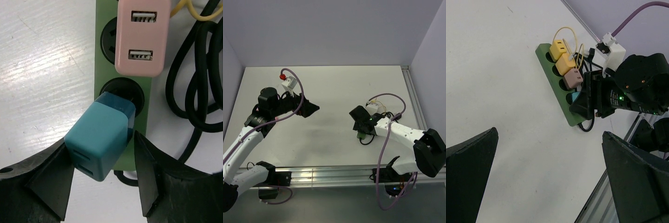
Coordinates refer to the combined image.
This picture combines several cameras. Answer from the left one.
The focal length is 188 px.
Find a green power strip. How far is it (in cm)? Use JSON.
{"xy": [101, 79], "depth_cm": 14.1}
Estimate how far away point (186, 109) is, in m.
0.155
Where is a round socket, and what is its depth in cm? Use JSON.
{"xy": [122, 89], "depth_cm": 13.7}
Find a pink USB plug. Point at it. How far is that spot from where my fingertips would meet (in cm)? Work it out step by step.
Where the fingertips would meet: pixel (104, 137), depth ≈ 14.9 cm
Pink USB plug: pixel (141, 38), depth ≈ 9.5 cm
Ahead = object depth - fingertip depth = 9.5 - 14.9 = -5.4 cm
Right of the fingertips ≈ 2.0 cm
Down from the fingertips ≈ -5.7 cm
Total distance = √(ahead² + right² + down²) = √((-5.4)² + 2.0² + (-5.7)²) = 8.1 cm
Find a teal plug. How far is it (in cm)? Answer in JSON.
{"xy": [101, 138], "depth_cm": 10.6}
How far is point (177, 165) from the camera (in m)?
0.083
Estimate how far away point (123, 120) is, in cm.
11.4
